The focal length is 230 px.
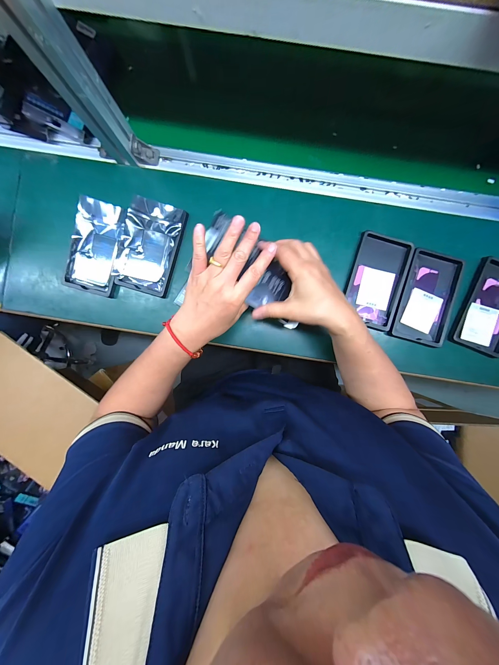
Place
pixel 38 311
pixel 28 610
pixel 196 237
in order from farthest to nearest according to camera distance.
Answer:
1. pixel 38 311
2. pixel 196 237
3. pixel 28 610

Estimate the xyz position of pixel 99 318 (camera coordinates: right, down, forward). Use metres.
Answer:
(-0.279, -0.025, 0.419)

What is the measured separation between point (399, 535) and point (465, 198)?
21.38 inches

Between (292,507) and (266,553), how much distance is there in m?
0.038

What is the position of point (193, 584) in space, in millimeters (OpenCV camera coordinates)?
(-33, 151, 135)

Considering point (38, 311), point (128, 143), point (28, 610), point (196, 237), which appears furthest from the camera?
point (38, 311)

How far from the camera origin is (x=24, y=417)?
459 mm

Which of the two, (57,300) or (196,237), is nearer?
(196,237)

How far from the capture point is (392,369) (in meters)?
0.337

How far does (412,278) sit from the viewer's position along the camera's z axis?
1.311ft

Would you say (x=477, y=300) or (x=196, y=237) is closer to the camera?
(x=196, y=237)

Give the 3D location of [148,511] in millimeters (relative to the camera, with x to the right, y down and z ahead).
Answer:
(-77, 137, 172)

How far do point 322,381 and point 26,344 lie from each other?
78.4 centimetres

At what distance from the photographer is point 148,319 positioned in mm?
413

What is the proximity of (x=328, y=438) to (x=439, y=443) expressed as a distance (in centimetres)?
15.9

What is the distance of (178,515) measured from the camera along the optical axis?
163mm

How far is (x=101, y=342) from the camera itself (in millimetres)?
1121

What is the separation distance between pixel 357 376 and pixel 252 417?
0.179 m

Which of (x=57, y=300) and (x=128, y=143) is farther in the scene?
(x=57, y=300)

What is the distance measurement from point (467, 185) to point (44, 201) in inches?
30.78

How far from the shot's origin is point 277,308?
0.313m

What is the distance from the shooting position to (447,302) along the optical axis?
40.4 cm

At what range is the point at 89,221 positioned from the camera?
40.2cm
